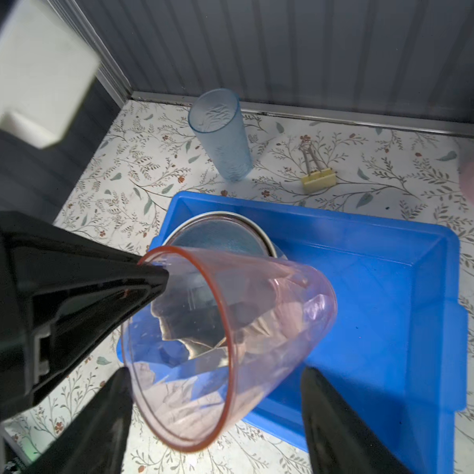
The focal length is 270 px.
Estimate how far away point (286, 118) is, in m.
0.532
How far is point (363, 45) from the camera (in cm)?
40.6
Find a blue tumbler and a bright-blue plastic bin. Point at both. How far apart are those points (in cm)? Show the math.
Blue tumbler: pixel (214, 119), depth: about 46.6 cm
Bright-blue plastic bin: pixel (391, 354), depth: about 33.5 cm
Offset in the image plane: about 39.8 cm
Depth offset = 46.6 - 33.5 = 13.1 cm
Distance = sqrt(offset in the image plane^2 + depth offset^2) = sqrt(39.8^2 + 13.1^2) = 41.9 cm
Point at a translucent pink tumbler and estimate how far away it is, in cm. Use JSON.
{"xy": [243, 349], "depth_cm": 10.7}
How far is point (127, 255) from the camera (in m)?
0.141
